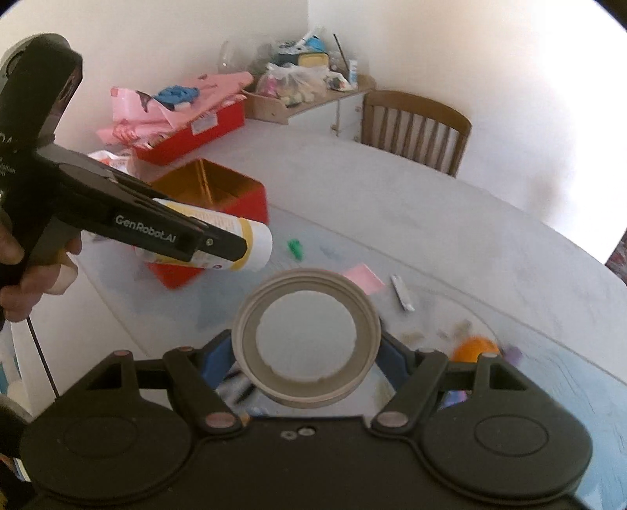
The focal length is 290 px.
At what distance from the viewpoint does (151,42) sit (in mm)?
562

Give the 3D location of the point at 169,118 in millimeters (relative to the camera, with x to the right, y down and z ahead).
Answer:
(-255, -275, 446)

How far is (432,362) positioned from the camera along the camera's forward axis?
0.08 m

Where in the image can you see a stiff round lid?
[305,337]

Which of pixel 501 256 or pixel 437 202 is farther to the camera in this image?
pixel 437 202

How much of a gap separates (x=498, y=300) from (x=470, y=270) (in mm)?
60

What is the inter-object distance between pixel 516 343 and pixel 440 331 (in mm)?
109

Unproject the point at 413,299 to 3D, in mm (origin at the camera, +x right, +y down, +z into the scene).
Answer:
(128, 38, 335)

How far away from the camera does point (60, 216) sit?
0.10 meters

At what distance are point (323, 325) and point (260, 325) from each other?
0.03m

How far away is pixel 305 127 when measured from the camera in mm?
822

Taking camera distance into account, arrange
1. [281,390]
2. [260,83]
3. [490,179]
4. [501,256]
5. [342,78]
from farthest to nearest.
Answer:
1. [490,179]
2. [342,78]
3. [260,83]
4. [501,256]
5. [281,390]

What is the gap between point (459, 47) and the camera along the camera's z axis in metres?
0.74

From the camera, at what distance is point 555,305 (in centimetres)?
31.4

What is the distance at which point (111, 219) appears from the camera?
0.11 meters

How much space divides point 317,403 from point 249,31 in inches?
46.13

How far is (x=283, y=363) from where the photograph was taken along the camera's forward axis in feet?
0.38

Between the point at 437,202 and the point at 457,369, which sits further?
the point at 437,202
